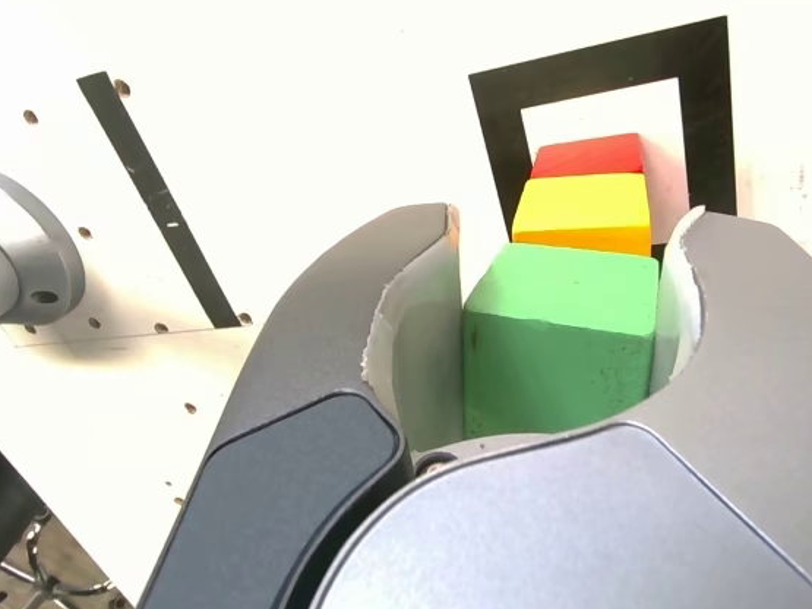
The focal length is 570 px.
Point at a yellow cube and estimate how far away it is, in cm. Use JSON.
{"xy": [594, 211], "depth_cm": 17.6}
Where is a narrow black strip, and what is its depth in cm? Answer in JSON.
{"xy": [100, 92], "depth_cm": 27.7}
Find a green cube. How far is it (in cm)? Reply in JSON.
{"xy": [577, 372], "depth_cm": 10.9}
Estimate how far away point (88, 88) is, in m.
0.277
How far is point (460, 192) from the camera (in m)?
0.260
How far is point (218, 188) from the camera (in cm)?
28.9
